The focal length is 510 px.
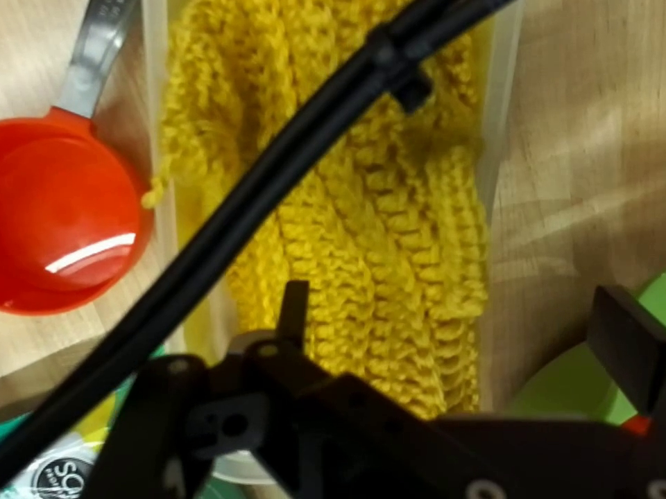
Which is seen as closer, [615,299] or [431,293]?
[615,299]

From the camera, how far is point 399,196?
178 mm

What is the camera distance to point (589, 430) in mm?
91

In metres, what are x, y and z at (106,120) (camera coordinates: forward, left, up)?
(0.225, 0.097, 0.056)

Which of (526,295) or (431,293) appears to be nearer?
(431,293)

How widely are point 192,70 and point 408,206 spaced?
8.6 centimetres

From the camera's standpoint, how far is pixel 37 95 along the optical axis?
8.69 inches

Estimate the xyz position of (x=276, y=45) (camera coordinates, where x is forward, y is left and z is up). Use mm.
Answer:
(183, 20, 73)

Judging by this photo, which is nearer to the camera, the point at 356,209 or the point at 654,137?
the point at 356,209

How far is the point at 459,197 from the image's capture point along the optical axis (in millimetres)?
175

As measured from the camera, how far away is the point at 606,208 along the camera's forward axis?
24.8 cm

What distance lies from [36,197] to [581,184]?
250mm

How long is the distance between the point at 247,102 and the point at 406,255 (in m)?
0.080

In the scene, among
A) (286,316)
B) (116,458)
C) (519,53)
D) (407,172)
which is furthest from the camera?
(519,53)

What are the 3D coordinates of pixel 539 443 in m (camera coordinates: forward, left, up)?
(0.088, -0.036, -0.034)

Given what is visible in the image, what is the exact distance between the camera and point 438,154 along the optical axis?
0.174 metres

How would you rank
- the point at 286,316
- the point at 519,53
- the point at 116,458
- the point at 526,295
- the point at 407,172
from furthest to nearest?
the point at 526,295 → the point at 519,53 → the point at 407,172 → the point at 286,316 → the point at 116,458

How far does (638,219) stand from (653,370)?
0.155m

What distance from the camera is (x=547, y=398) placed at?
22.0 centimetres

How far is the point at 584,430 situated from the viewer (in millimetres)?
91

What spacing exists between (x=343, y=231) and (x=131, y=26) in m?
0.124

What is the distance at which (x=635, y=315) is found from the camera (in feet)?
0.434
